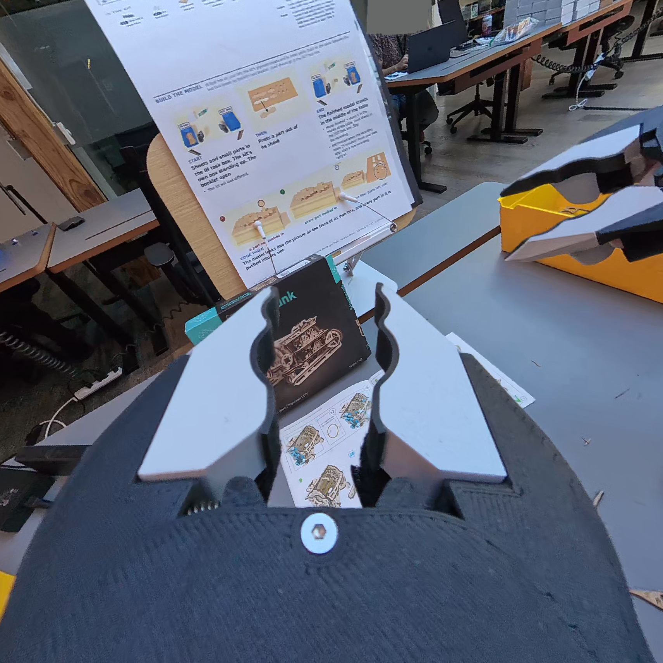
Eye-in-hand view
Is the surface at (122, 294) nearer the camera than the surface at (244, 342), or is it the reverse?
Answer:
The surface at (244, 342).
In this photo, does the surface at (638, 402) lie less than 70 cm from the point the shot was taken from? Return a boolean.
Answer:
true
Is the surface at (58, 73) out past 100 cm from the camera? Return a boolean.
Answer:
true
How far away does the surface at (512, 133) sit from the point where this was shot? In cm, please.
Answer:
282.2 cm from the camera.
